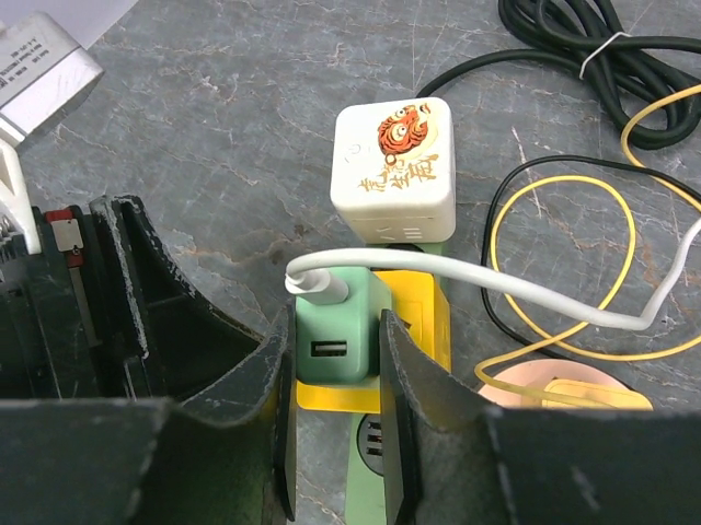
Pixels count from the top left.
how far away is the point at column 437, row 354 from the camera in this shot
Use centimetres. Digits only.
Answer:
19.1
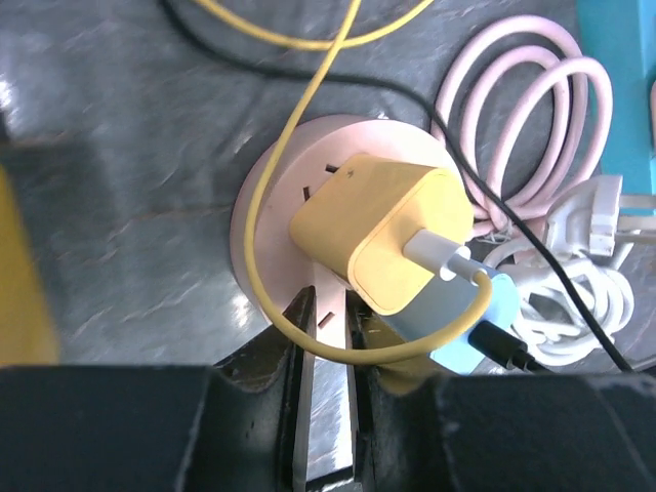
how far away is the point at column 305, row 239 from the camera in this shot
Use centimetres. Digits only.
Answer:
12.6
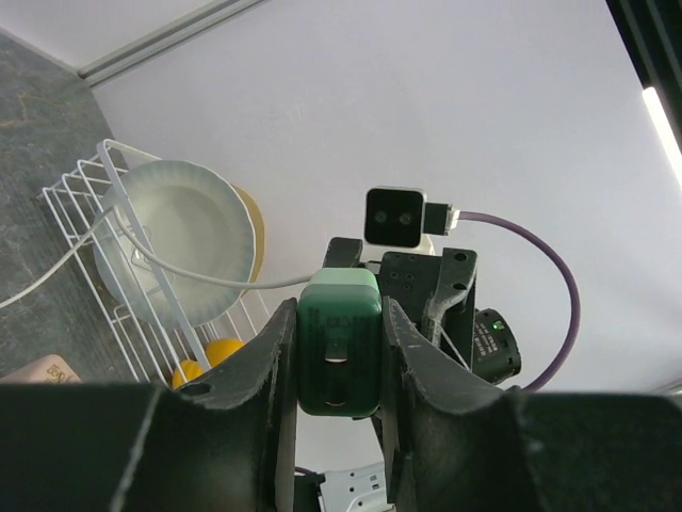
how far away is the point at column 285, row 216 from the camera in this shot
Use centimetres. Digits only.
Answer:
80.5
